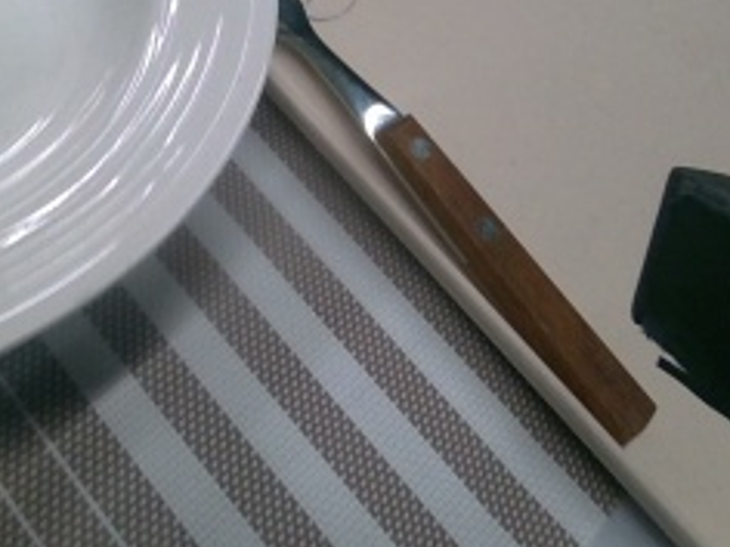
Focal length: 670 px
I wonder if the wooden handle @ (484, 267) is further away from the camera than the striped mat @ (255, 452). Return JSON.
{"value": true}
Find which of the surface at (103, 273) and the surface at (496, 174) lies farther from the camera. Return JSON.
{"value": "surface at (496, 174)"}
